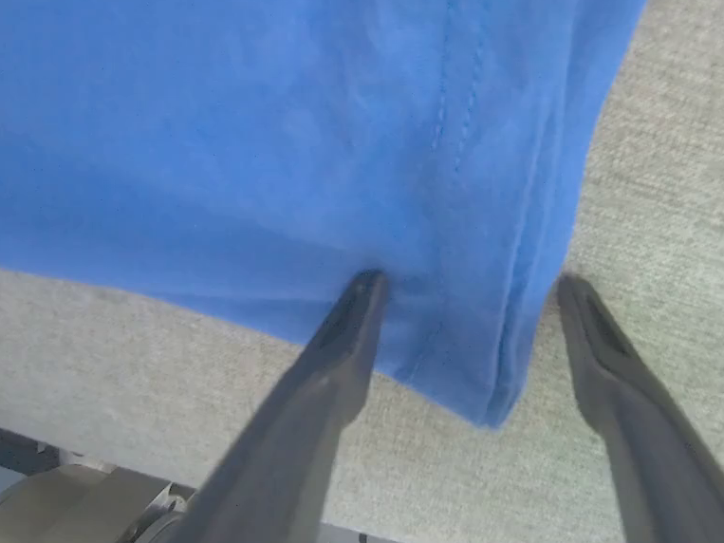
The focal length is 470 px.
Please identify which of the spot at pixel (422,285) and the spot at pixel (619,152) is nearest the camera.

the spot at pixel (619,152)

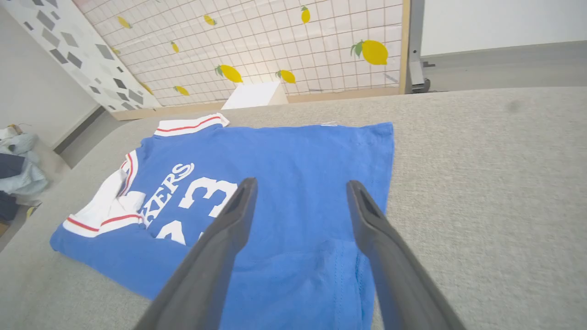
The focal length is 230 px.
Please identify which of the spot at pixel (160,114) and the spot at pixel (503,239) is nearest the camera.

the spot at pixel (503,239)

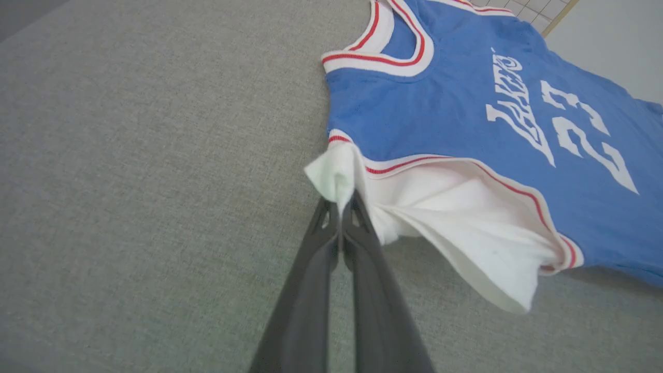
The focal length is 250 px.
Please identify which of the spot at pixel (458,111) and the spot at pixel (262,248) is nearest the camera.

the spot at pixel (262,248)

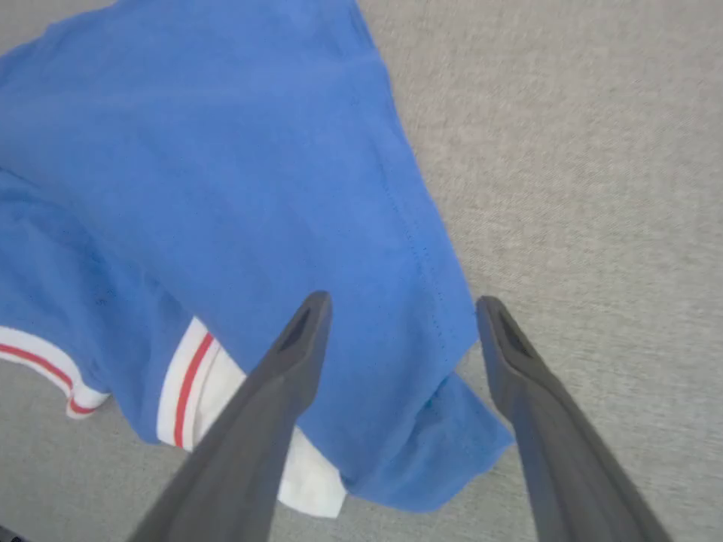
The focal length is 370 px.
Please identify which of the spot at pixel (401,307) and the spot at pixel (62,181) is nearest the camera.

the spot at pixel (401,307)

